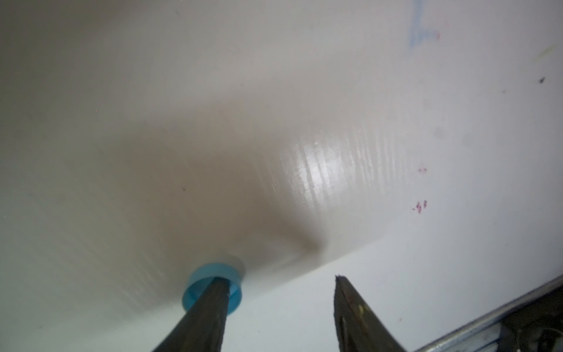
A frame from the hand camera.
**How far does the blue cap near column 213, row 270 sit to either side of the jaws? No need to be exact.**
31 mm to the left

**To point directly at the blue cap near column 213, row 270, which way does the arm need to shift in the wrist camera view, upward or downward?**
up

